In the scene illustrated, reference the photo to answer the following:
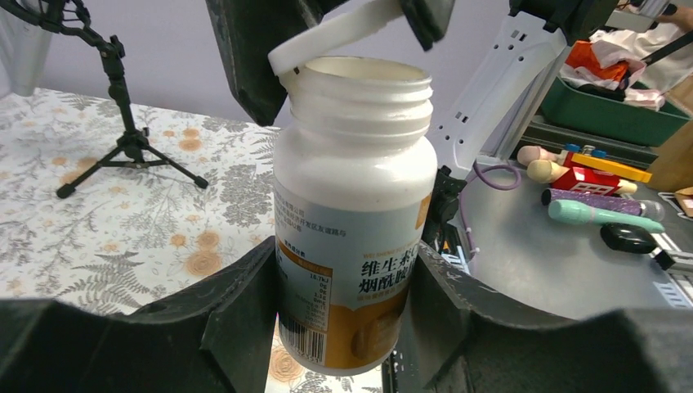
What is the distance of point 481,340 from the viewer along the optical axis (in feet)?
0.210

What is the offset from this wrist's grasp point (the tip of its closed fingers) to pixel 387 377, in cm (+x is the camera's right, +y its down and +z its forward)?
(4.7, 18.0, 24.4)

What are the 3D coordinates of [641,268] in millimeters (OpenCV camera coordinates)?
(512, 120, 607)

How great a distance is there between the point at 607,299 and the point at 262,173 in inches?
23.48

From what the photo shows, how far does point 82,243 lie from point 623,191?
95.8 cm

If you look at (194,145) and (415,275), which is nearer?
(415,275)

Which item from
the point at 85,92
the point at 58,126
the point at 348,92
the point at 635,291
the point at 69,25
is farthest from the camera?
the point at 85,92

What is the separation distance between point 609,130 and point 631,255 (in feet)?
1.065

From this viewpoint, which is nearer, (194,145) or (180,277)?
(180,277)

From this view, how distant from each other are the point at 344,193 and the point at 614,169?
2.537 ft

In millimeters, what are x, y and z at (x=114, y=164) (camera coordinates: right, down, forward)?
(-359, -54, 533)

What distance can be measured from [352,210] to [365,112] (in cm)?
2.6

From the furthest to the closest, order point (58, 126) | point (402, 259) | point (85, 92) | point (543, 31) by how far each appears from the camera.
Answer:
1. point (85, 92)
2. point (58, 126)
3. point (543, 31)
4. point (402, 259)

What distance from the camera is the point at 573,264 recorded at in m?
0.585

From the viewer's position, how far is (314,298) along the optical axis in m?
0.112

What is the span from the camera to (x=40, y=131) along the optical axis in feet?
1.974

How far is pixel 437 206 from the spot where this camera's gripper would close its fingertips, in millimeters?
331

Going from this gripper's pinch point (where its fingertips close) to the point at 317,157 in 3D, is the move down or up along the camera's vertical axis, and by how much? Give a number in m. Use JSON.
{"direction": "up", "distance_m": 0.030}

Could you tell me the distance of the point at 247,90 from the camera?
3.33 inches

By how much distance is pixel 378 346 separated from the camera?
12.3cm

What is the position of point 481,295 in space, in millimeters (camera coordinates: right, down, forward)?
(33, 23, 86)

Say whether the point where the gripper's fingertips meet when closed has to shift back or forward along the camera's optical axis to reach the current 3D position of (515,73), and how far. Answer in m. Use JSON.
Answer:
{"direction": "forward", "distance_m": 0.245}

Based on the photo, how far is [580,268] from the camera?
1.903 ft

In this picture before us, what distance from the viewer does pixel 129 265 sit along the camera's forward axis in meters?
0.439

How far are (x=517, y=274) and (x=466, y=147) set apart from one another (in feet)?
0.807

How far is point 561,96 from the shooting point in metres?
0.776

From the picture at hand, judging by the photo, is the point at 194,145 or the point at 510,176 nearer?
the point at 194,145
